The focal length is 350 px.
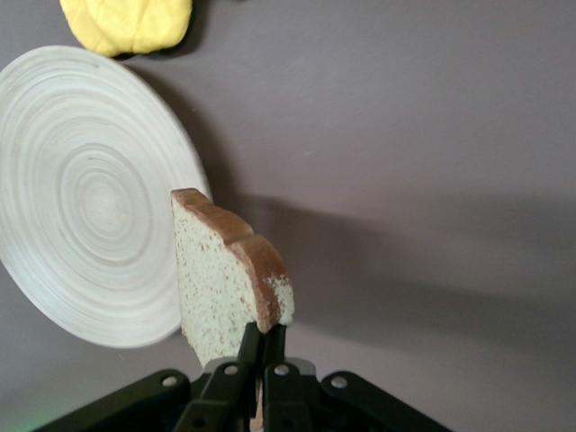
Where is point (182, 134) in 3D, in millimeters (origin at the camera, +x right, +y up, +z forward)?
(-90, 69, 289)

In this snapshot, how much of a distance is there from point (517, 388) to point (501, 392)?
0.01m

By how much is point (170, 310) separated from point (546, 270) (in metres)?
0.32

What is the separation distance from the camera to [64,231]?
1.290ft

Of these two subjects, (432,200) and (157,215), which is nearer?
(432,200)

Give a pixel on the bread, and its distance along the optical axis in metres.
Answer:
(229, 283), 0.162 metres

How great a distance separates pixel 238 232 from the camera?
6.68 inches

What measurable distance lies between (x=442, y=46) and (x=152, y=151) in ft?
0.83

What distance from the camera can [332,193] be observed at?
0.29 meters

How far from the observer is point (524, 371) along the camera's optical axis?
272 mm

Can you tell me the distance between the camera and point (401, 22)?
0.25 metres

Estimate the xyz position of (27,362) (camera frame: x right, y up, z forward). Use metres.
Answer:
(-0.381, -0.210, 0.500)

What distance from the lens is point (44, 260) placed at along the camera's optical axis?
40.2 centimetres

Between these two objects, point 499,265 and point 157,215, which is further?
point 157,215

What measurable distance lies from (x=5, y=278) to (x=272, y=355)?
518 mm

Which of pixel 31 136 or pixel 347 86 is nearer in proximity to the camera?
pixel 347 86

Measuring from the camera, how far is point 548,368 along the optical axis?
0.872 feet

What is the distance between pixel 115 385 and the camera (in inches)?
17.48
